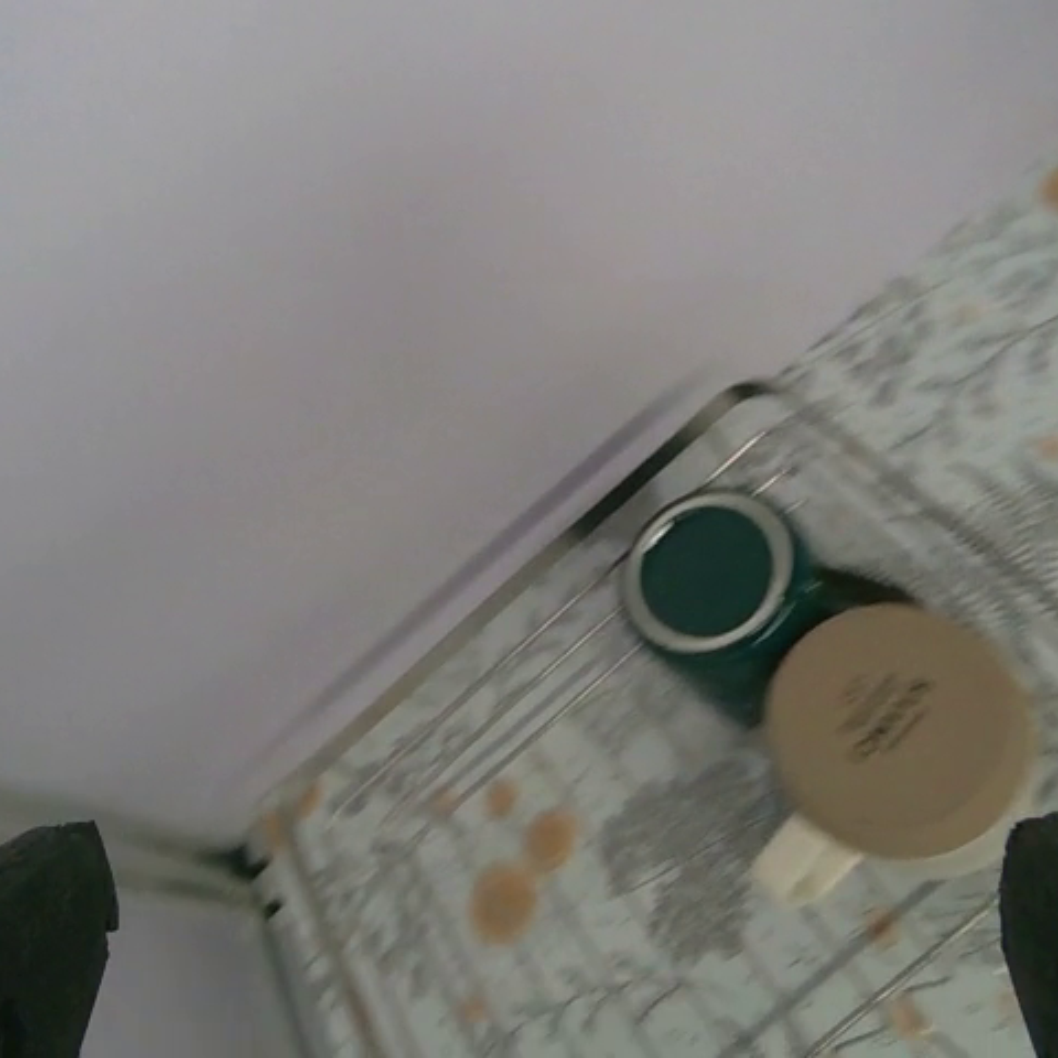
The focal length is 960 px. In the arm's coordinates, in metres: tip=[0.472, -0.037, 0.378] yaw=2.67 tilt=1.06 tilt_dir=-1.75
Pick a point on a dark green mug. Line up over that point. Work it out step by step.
Dark green mug: pixel (724, 585)
Where the gripper would land: (980, 1047)
Error right in the picture: about -0.047 m
Error up in the picture: about 0.161 m
Picture right, in the arm's axes = (cos(yaw), sin(yaw)) = (cos(2.67), sin(2.67)) = (-0.891, 0.454)
Picture up, in the arm's axes = (-sin(yaw), cos(yaw)) = (-0.454, -0.891)
Move = error right * picture right + error up * picture up = -0.047 * (-0.891, 0.454) + 0.161 * (-0.454, -0.891) = (-0.031, -0.165) m
Goal = tip + move = (0.472, -0.037) + (-0.031, -0.165) = (0.441, -0.202) m
Distance to move = sqrt((-0.031)^2 + (-0.165)^2) = 0.168 m
Lined up to begin with (within 0.02 m)? 0.168 >= 0.02, so no
